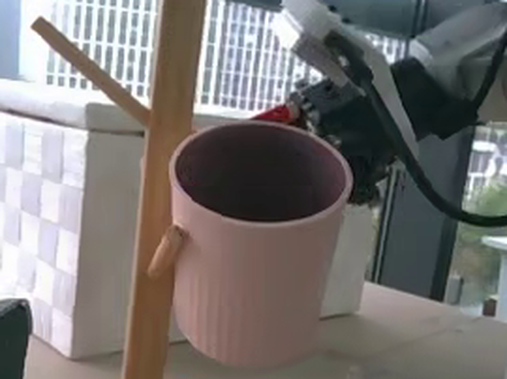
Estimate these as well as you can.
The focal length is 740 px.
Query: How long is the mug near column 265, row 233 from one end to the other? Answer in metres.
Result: 0.121 m
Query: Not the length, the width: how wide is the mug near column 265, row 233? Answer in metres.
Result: 0.071 m
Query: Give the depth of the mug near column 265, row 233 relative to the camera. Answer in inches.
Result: 12.7 in
